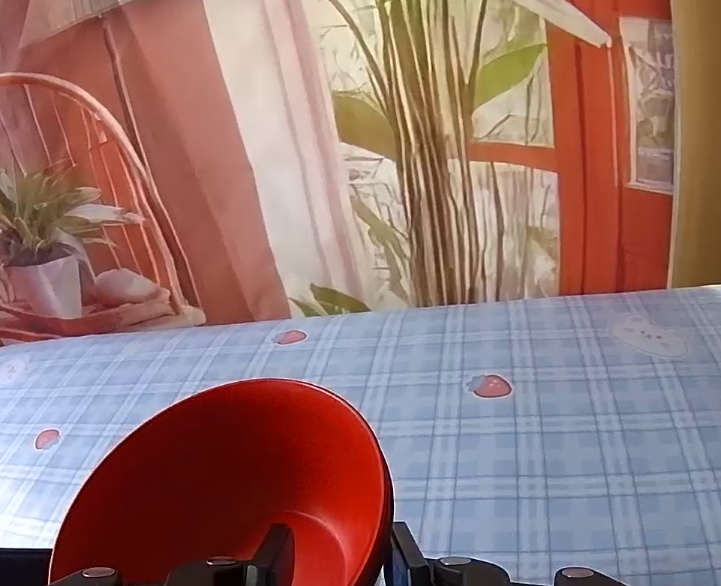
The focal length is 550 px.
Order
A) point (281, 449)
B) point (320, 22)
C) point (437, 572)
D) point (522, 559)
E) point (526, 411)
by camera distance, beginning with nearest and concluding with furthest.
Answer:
1. point (437, 572)
2. point (281, 449)
3. point (522, 559)
4. point (526, 411)
5. point (320, 22)

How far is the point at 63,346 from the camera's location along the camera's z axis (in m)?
0.57

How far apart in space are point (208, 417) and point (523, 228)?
0.39 metres

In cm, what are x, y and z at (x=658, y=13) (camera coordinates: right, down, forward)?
(23.9, -24.1, 37.2)

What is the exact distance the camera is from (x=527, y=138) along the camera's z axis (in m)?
0.46

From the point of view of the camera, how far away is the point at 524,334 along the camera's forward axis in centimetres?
42.5

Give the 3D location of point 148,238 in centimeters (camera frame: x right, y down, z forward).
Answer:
(-24.0, -6.9, 61.4)

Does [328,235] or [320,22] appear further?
[328,235]

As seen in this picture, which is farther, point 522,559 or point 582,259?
point 582,259

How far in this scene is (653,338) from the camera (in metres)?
0.39

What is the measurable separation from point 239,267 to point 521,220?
30.6 centimetres

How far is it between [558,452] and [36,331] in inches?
28.74

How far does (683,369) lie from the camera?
13.84 inches

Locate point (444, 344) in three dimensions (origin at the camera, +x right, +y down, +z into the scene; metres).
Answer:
(0.065, 0.039, 0.431)

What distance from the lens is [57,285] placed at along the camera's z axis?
0.67 m

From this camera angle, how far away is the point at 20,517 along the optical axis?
1.101 feet

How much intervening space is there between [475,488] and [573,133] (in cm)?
31.4

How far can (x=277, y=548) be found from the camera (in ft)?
0.36

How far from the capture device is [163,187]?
1.882ft

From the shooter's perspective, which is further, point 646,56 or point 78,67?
point 78,67

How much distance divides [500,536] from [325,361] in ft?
0.69

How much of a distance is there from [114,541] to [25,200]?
23.66 inches

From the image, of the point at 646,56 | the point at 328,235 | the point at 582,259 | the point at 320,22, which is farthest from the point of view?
the point at 328,235
